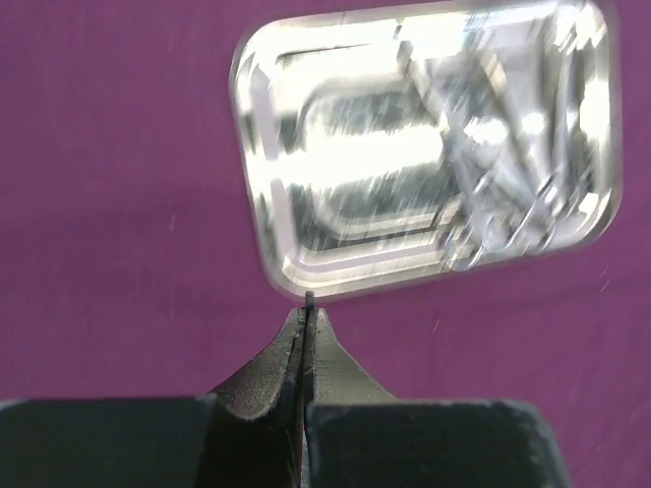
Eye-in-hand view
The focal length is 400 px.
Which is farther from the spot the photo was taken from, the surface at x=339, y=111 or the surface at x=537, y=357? the surface at x=537, y=357
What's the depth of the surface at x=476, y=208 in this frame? 10.4 in
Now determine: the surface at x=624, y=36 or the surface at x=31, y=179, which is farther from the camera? the surface at x=624, y=36
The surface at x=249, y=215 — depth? 9.7 in
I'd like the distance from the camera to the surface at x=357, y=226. 10.1 in
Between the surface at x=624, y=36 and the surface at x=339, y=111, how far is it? 8.0 in
